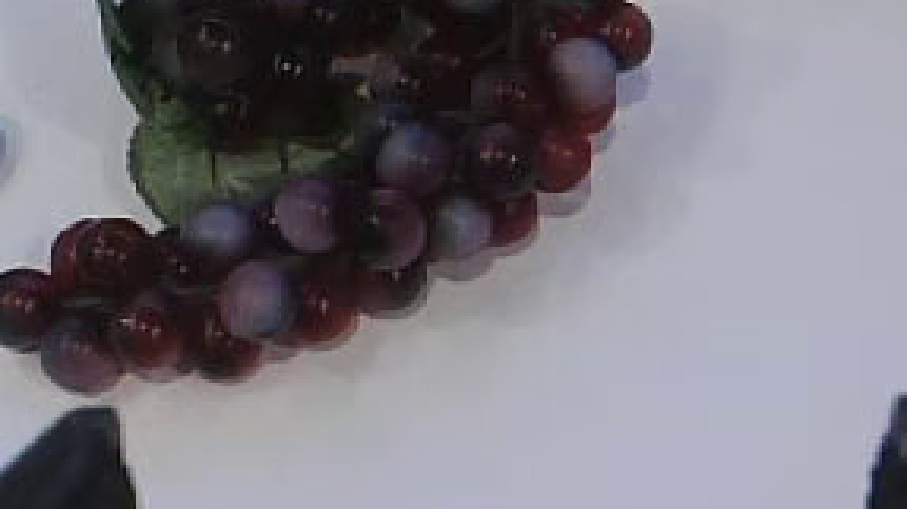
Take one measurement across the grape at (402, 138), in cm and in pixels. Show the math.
Physical span ≈ 12.8 cm
Opposite edges: (113, 62), (589, 187)
Span in the image = √((589 − 113)² + (187 − 62)²) = 492 px
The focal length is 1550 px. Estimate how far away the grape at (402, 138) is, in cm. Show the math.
Distance from the camera = focal length × physical span / span in the image = 1550 × 12.8 / 492 = 40.3 cm
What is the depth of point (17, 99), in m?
0.42
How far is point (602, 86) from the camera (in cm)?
37.8
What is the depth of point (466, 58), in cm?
40.0
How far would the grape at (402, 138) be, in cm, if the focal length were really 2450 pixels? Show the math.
Distance from the camera = focal length × physical span / span in the image = 2450 × 12.8 / 492 = 63.7 cm
